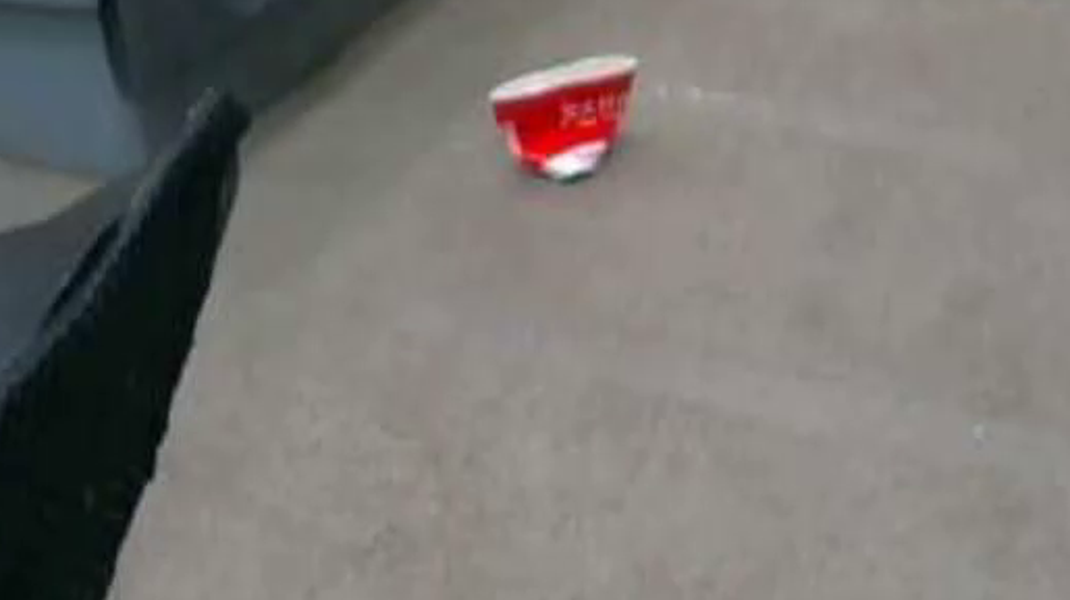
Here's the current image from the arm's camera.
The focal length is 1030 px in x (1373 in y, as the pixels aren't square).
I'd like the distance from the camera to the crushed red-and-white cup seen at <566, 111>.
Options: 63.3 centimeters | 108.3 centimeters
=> 108.3 centimeters
